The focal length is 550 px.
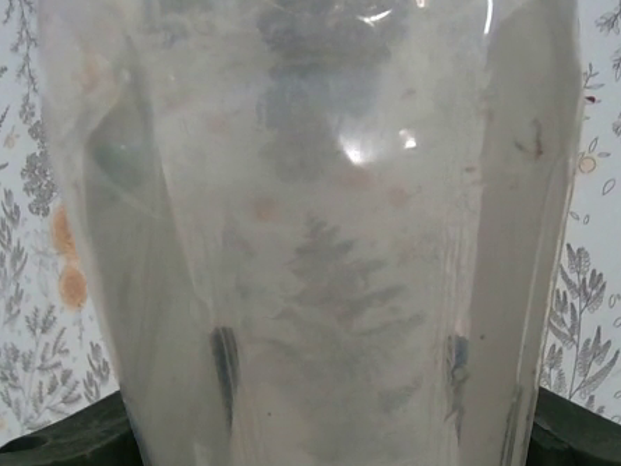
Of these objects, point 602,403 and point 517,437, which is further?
point 602,403

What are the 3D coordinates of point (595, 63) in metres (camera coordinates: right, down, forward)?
(0.135, -0.080, 0.257)

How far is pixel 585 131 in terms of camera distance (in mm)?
258

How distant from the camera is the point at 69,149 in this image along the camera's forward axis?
1.301 ft

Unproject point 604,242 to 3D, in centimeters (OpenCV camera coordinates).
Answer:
(14.0, 0.4, 25.3)

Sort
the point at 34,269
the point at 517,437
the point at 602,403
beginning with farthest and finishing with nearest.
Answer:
the point at 34,269
the point at 602,403
the point at 517,437

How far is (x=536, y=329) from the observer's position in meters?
0.266

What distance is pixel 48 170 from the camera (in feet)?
1.362

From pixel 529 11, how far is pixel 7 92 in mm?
376

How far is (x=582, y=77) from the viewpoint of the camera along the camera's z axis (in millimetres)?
260

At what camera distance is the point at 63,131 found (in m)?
0.401

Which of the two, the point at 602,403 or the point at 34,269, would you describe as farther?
the point at 34,269

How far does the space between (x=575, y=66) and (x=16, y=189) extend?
0.394 meters

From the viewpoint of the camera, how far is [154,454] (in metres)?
0.086

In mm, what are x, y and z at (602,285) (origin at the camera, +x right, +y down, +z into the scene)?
(140, 25, 252)

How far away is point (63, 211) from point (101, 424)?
35.8cm

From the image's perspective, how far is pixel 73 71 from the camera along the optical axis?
0.398 meters

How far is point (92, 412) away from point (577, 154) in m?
0.247

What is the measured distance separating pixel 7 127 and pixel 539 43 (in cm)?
38.2

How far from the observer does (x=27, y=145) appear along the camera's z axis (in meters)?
0.426

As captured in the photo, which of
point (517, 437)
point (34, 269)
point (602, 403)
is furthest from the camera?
point (34, 269)

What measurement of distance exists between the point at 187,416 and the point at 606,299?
0.221 m
